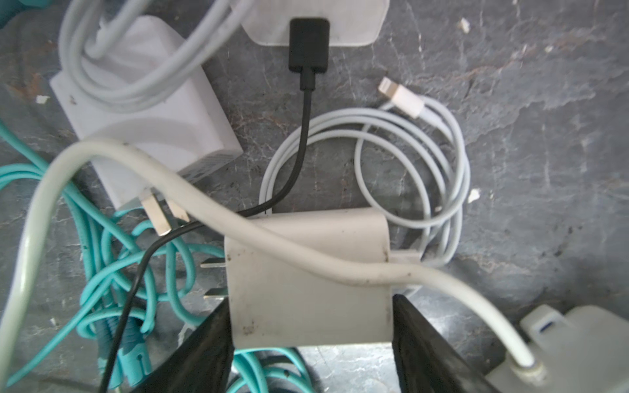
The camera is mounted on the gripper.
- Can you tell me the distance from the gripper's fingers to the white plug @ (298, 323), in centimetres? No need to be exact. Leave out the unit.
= 2
